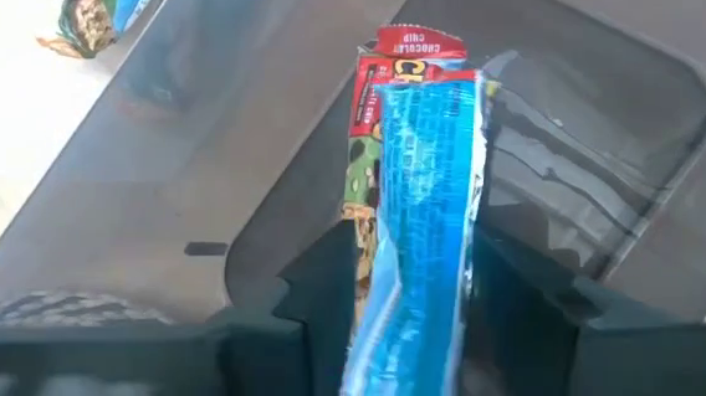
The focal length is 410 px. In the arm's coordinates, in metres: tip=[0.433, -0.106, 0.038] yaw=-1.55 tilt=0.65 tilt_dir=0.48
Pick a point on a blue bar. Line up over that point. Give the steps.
Blue bar: at (415, 185)
Spot straight below the gripper: (421, 243)
Offset right in the picture ≈ 0.000 m
Offset up in the picture ≈ 0.015 m
Picture right, in the arm's axes = (cos(yaw), sin(yaw)) = (cos(-1.55), sin(-1.55)) = (0.021, -1.000)
Picture up, in the arm's axes = (-sin(yaw), cos(yaw)) = (1.000, 0.021)
Move = offset right * picture right + offset up * picture up = 0.000 * (0.021, -1.000) + 0.015 * (1.000, 0.021) = (0.015, 0.000) m
Goal = tip + move = (0.433, -0.106) + (0.015, 0.000) = (0.448, -0.106) m
Length of the move = sqrt(0.015^2 + 0.000^2) = 0.015 m
Lined up to begin with (within 0.02 m)? 0.015 < 0.02, so yes
